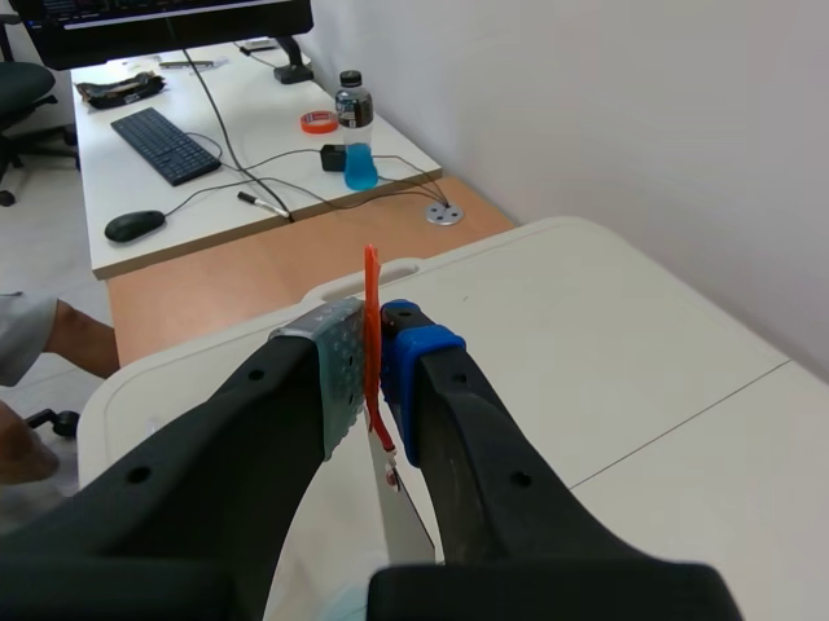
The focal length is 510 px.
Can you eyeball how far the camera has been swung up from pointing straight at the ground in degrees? 45 degrees.
